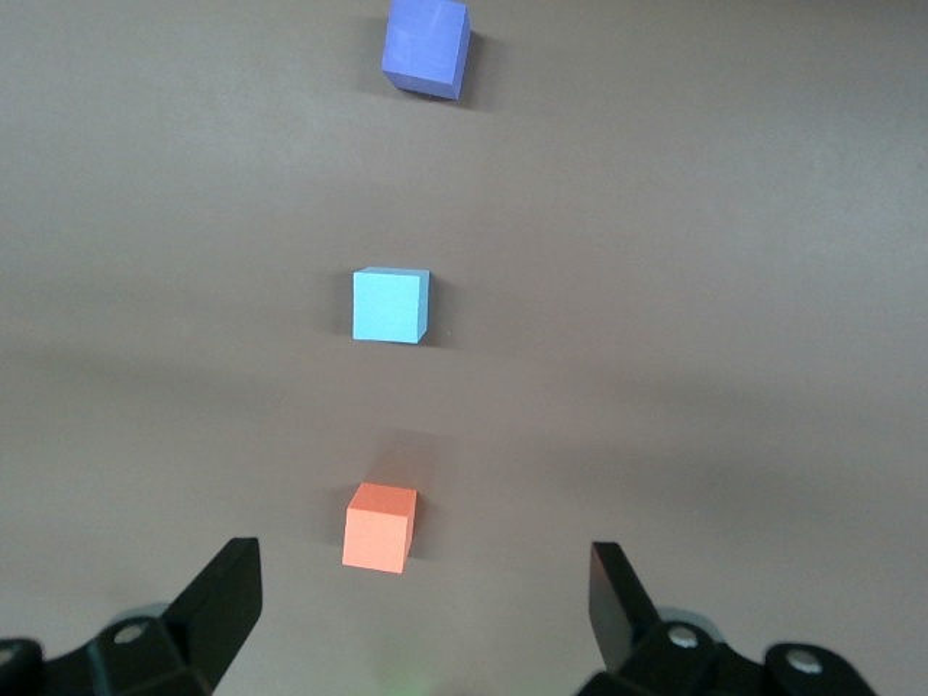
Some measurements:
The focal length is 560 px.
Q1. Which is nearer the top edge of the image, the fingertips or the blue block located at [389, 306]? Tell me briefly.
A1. The blue block located at [389, 306] is closer to the top edge than the fingertips.

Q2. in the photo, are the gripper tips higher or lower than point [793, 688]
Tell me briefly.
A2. The gripper tips are higher in the photo.

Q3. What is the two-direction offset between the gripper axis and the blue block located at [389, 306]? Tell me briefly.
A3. Go 55 millimetres left and 59 millimetres up.

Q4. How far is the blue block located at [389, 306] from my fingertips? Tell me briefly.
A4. Close to 348 millimetres.

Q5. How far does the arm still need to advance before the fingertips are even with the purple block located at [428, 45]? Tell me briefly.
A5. I'd say 318 millimetres.

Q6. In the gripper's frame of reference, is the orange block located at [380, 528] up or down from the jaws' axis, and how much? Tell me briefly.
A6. Move 161 millimetres down.

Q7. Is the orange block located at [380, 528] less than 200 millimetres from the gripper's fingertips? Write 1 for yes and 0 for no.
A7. 0

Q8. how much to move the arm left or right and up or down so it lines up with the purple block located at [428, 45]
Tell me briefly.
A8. Roughly 18 millimetres left and 270 millimetres up.

